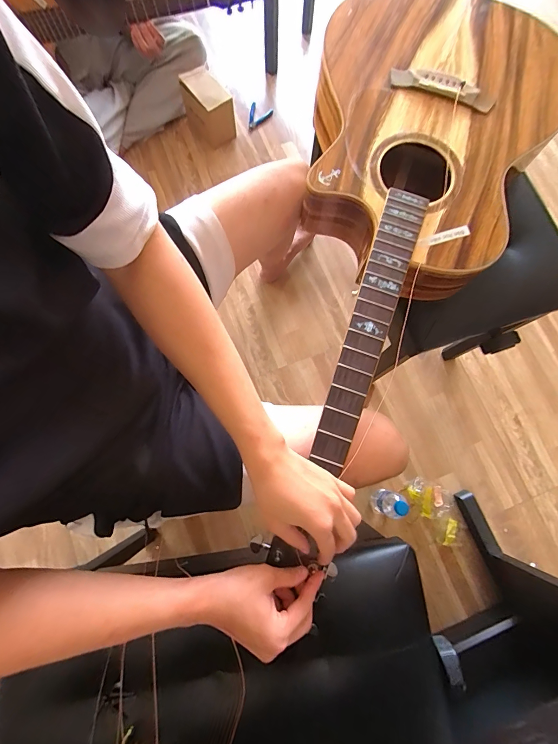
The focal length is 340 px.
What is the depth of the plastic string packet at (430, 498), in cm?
93.2
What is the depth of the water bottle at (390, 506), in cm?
85.2
